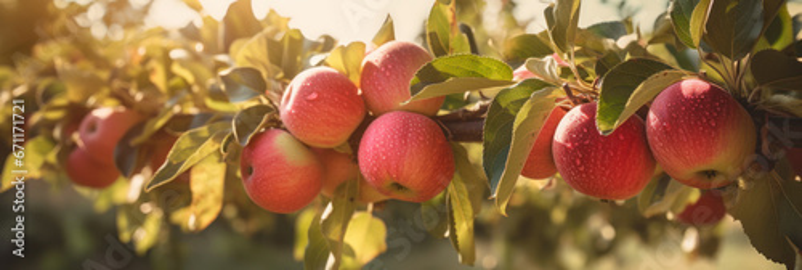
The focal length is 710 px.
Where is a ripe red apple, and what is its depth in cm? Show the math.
Pixel: (700, 134)
Edge pixels: (660, 94), (738, 174)
Size in the image = √((738 - 660)² + (174 - 94)²) = 112 px
True size ≈ 7.8 cm
Depth = focal length · true size / size in the image = 710 · 7.8 / 112 = 49.4 cm
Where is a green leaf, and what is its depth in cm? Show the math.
Pixel: (523, 142)
Edge pixels: (496, 206), (547, 87)
Size in the image = √((547 - 496)² + (206 - 87)²) = 129 px
True size ≈ 9.3 cm
Depth = focal length · true size / size in the image = 710 · 9.3 / 129 = 51.2 cm
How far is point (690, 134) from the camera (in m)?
0.495
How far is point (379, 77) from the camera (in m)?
0.640
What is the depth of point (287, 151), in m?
0.679
